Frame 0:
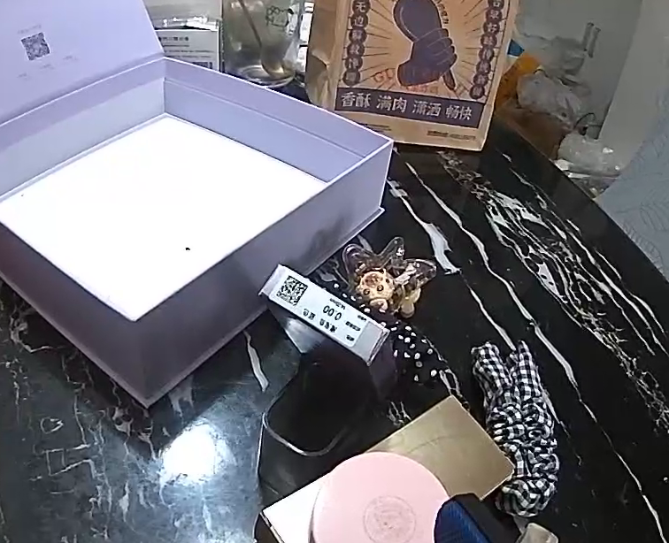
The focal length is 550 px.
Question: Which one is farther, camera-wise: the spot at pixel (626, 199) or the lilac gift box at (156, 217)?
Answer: The spot at pixel (626, 199) sits farther back.

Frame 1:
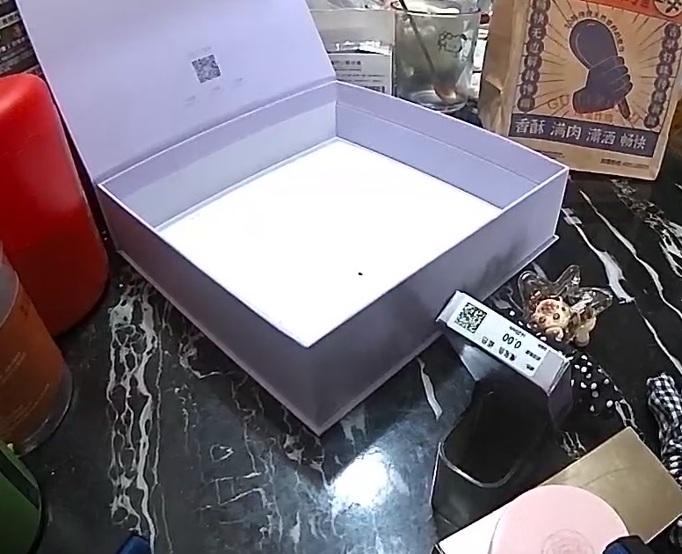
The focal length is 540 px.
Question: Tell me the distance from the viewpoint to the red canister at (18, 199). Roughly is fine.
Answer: The camera is 0.26 metres from the red canister at (18, 199).

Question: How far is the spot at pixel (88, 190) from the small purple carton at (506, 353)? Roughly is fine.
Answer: It's about 0.31 metres.

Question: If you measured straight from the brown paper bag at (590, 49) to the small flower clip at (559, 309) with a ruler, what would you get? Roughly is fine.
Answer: Somewhere around 0.24 metres.

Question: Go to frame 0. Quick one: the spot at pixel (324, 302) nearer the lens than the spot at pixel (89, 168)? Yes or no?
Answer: yes

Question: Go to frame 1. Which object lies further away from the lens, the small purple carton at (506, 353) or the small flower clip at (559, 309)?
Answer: The small flower clip is deeper.

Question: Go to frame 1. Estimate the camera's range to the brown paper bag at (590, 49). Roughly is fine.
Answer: Looks like 0.36 metres.

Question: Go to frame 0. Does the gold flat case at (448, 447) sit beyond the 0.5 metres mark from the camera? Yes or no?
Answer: no

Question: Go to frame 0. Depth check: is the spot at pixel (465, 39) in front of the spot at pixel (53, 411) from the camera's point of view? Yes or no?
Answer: no

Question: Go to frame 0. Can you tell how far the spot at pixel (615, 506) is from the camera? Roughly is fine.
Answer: Roughly 0.24 metres from the viewpoint.

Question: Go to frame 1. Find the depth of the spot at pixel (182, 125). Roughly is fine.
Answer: It's about 0.37 metres away.

